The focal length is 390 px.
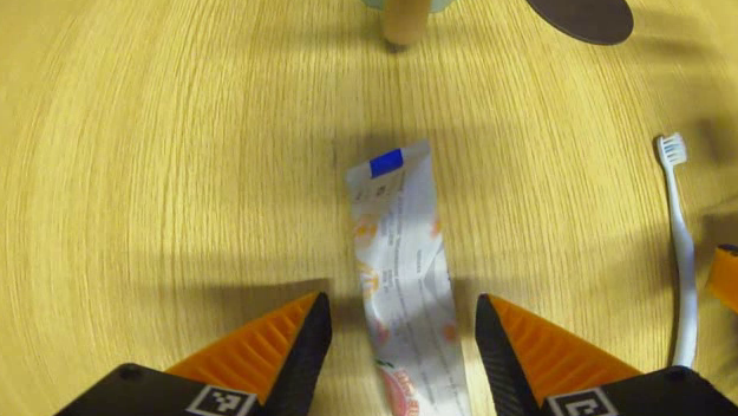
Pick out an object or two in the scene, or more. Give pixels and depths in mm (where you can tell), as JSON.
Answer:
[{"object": "desk", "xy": [116, 186], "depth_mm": 186}, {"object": "dark round coaster", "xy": [575, 0], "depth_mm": 209}, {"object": "toothpaste", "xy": [405, 292]}]

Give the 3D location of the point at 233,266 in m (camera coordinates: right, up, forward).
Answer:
(-0.067, -0.035, 0.178)

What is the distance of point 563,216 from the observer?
183 millimetres

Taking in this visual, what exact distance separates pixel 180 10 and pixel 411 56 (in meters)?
0.171

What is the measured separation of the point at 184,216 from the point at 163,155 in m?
0.042

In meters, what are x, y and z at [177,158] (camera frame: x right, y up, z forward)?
(-0.106, 0.026, 0.188)

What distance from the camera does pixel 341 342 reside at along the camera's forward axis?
17.2 cm

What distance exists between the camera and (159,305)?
0.175 m

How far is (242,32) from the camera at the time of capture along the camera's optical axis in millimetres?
203

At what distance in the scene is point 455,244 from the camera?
181 millimetres

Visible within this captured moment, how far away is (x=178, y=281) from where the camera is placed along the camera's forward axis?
17.7cm

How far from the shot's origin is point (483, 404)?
0.540 feet

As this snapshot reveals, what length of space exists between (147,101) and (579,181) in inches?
10.25

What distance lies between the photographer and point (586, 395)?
2.96 inches

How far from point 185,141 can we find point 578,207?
0.220m
